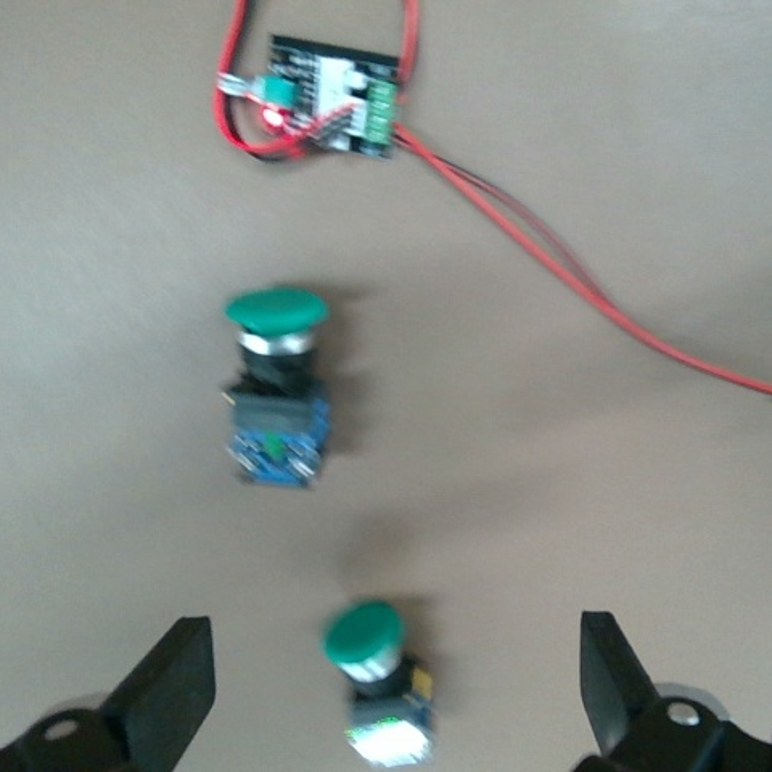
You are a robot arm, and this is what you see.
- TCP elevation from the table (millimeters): 123
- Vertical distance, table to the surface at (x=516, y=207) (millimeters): 0
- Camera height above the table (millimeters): 255
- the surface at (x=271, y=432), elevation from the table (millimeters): 28
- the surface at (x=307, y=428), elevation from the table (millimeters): 27
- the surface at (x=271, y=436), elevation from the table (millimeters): 28
